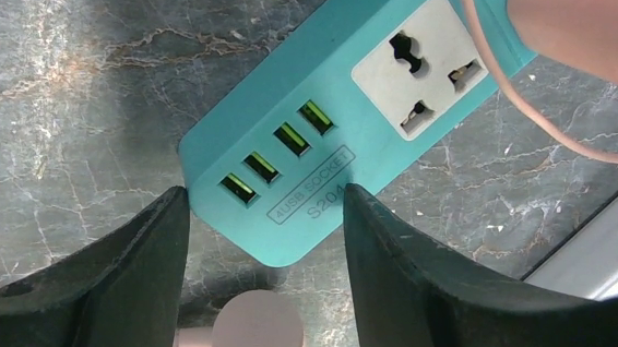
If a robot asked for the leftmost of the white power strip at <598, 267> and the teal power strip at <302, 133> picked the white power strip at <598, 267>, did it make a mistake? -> yes
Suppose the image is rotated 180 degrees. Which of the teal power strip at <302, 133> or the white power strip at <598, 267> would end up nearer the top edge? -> the white power strip
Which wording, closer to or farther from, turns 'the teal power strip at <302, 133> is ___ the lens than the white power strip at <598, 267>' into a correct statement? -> closer to
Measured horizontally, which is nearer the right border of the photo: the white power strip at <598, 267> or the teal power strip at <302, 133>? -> the white power strip
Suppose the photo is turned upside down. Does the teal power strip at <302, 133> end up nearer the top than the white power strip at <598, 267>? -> no
